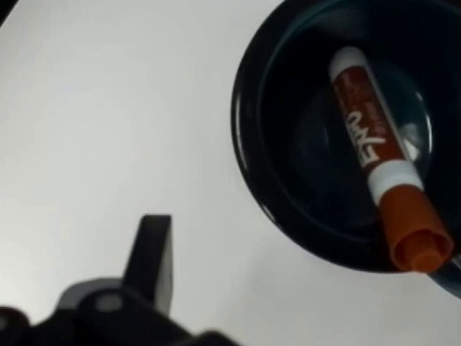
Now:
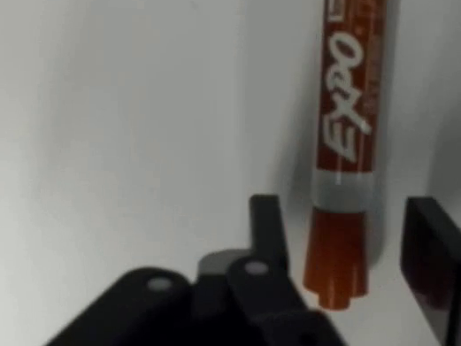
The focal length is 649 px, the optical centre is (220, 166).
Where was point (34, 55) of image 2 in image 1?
out of view
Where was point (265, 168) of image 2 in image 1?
out of view
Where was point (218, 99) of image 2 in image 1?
out of view
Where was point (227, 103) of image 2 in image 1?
out of view
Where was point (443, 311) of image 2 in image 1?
on the gripper
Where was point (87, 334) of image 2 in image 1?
on the gripper
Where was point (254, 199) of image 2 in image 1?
on the gripper
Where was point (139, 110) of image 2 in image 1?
out of view
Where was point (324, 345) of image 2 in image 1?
on the gripper
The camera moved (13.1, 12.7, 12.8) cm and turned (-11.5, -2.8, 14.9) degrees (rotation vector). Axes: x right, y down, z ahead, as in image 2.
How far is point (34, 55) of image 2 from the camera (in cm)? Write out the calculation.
Same point in image 1: out of view, so can't triangulate
Estimated depth ≈ 19.3 cm
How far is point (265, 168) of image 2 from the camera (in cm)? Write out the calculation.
Same point in image 1: out of view, so can't triangulate
Estimated depth ≈ 19.6 cm
